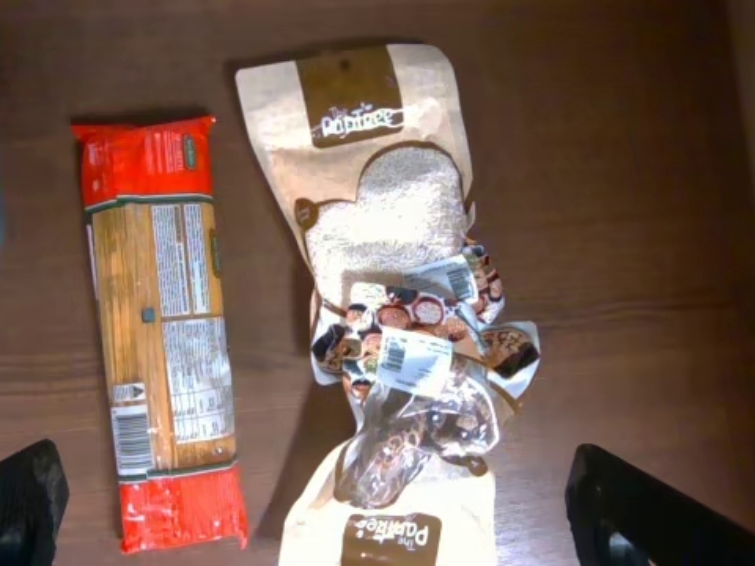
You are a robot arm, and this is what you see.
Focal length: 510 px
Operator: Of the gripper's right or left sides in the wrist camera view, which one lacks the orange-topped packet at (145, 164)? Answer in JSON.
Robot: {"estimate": "right"}
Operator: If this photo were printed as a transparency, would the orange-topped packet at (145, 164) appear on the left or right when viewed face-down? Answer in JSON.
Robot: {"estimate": "right"}
